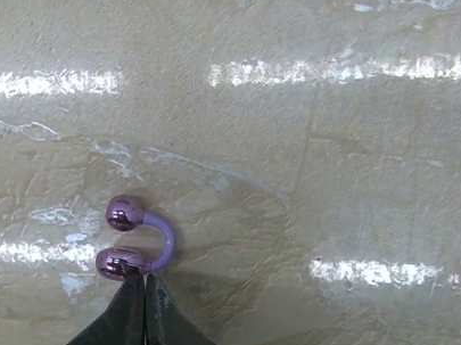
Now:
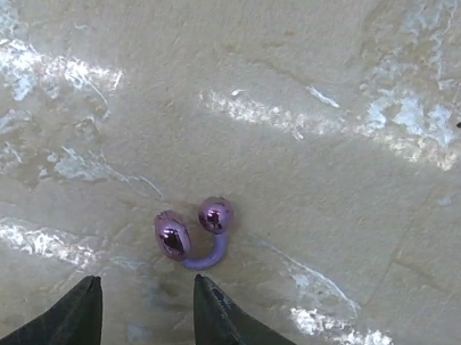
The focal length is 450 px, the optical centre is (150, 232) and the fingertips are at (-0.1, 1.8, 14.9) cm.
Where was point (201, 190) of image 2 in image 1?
[93, 118]
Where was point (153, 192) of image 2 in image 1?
[48, 135]
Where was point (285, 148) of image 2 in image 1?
[162, 47]
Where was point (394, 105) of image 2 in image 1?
out of view
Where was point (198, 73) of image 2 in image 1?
out of view
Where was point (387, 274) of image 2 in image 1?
[308, 152]
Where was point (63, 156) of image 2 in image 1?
out of view
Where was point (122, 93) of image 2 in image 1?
out of view
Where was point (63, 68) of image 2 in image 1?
out of view
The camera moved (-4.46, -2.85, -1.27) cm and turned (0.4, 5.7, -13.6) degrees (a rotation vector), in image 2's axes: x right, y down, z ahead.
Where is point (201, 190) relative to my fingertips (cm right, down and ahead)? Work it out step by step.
Same point in image 1: (93, 118)
Lens distortion: small
With the camera's turn undone = (93, 118) rotated by (-0.4, -5.7, 13.6) degrees = (76, 104)
Parallax in x = 76 - 201 = -125 px
Pixels from centre = 76 - 150 = -74 px
Depth = (focal length · move right - pixels from centre · move ahead) / parallax = (450 · (-4.46) - (-74) · (-1.27)) / (-125) = (-2007 - 93.98) / (-125) = -2100.98 / (-125) = 16.8 cm
Right of the camera = (x - centre x) · depth / focal length = (201 - 150) · 16.8 / 450 = 1.9 cm
Down from the camera = (y - centre y) · depth / focal length = (190 - 232) · 16.8 / 450 = -1.6 cm
Offset = (right, down, depth) - fingertips = (1.9, -1.6, 16.8) - (-0.1, 1.8, 14.9) = (2.0, -3.4, 1.9) cm
Would the fingertips close on that exact spot? no
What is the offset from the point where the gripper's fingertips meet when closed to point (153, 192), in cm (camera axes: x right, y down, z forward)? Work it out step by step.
Same point in image 1: (48, 135)
Lens distortion: small
With the camera's turn undone = (48, 135) rotated by (-0.4, -5.7, 13.6) degrees = (27, 109)
Parallax in x = 27 - 153 = -126 px
Pixels from centre = 27 - 150 = -123 px
Depth = (focal length · move right - pixels from centre · move ahead) / parallax = (450 · (-4.46) - (-123) · (-1.27)) / (-126) = (-2007 - 156.21) / (-126) = -2163.21 / (-126) = 17.2 cm
Right of the camera = (x - centre x) · depth / focal length = (153 - 150) · 17.2 / 450 = 0.1 cm
Down from the camera = (y - centre y) · depth / focal length = (192 - 232) · 17.2 / 450 = -1.5 cm
Offset = (right, down, depth) - fingertips = (0.1, -1.5, 17.2) - (-0.1, 1.8, 14.9) = (0.2, -3.3, 2.3) cm
Would the fingertips close on that exact spot? no
